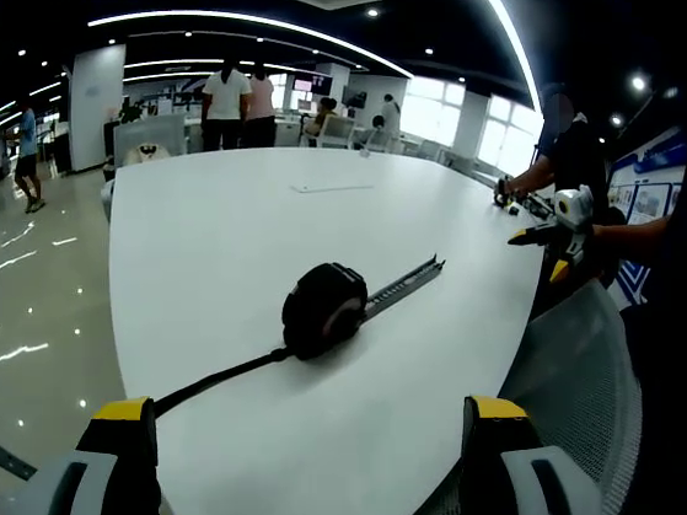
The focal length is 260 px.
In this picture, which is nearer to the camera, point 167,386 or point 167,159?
point 167,386

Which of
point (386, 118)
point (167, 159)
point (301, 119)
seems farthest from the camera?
point (386, 118)

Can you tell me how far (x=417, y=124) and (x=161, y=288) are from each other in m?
6.748

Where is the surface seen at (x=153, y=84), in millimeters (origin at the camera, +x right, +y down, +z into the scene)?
(-4110, -4046, 3739)

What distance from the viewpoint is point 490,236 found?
0.733 metres

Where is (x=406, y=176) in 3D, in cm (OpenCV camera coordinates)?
(29.9, -38.5, 117.9)

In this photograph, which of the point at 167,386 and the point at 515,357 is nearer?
the point at 167,386

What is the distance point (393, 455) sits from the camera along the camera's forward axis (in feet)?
0.573

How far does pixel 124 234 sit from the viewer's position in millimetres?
352

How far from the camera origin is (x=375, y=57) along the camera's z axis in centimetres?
456.9

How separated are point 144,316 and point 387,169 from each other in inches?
47.05

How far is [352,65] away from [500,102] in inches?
154.31

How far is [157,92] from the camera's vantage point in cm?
395.5

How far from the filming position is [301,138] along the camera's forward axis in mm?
3592

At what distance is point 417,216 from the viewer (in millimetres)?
688

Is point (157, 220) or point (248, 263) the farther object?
point (157, 220)

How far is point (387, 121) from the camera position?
4525mm

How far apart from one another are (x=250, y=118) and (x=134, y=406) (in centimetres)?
334.5

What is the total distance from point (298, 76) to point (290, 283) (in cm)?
412.2

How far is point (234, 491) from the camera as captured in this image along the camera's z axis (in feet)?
0.397

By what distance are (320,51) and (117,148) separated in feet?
19.256

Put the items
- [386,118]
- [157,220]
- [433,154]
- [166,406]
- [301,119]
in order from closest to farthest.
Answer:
[166,406]
[157,220]
[301,119]
[386,118]
[433,154]

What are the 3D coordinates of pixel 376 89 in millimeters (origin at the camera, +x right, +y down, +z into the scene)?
(983, -4617, 6089)
